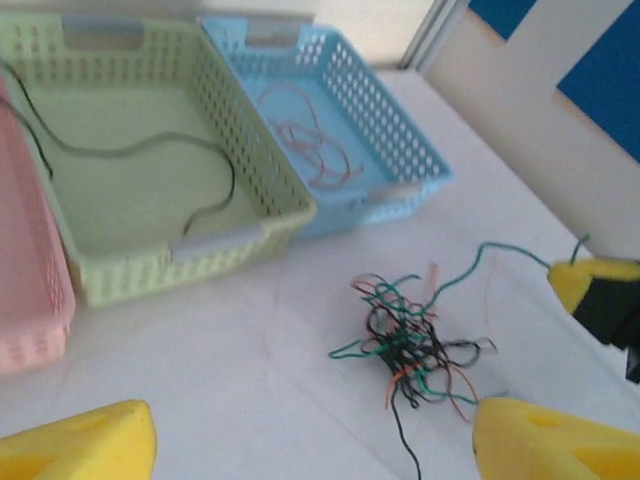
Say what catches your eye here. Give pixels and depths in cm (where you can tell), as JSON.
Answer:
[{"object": "green basket", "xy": [135, 272], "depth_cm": 33.8}, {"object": "black cable", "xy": [144, 145]}, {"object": "blue basket", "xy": [410, 168], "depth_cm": 57.8}, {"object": "pink basket", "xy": [1, 325]}]

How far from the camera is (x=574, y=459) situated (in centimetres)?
6.7

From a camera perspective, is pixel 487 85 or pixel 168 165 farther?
pixel 487 85

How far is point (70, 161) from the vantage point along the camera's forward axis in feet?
1.43

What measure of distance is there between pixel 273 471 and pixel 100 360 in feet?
0.52

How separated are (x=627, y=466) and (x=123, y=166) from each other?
0.47m

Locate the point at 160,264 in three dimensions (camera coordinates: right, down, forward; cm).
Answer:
(-12.2, 1.9, 34.3)

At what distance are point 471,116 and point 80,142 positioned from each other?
0.65m

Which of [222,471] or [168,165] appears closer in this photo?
[222,471]

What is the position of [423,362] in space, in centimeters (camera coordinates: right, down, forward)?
(10.1, 12.0, 44.5)

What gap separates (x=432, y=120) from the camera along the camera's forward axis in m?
0.76

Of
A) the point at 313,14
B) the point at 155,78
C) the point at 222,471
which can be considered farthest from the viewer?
the point at 313,14

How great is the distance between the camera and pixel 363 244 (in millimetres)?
526

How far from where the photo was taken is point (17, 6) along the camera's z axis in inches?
16.81

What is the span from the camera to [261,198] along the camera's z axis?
48.1 cm

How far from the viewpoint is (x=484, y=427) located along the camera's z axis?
3.53 inches

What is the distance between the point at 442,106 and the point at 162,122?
500 millimetres

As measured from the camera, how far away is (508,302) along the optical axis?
562 mm
